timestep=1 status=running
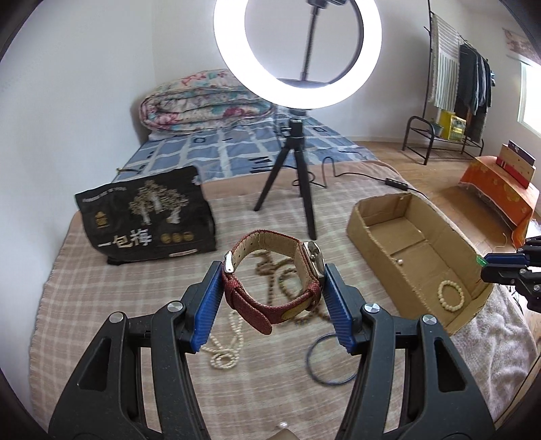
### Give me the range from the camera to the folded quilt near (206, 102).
90.4 cm

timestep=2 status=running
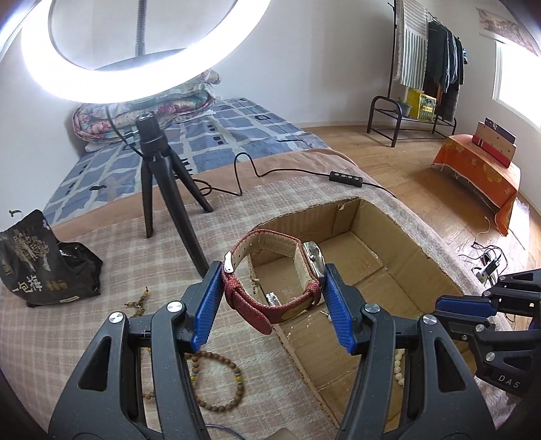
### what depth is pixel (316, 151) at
52.0 cm

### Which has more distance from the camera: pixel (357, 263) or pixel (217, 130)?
Pixel (217, 130)

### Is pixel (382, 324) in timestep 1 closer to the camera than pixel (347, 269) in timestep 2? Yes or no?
Yes

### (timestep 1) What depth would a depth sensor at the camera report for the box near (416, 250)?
30.7 cm

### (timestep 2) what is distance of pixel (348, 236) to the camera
27.9 cm

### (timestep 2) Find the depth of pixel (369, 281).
22.3 cm

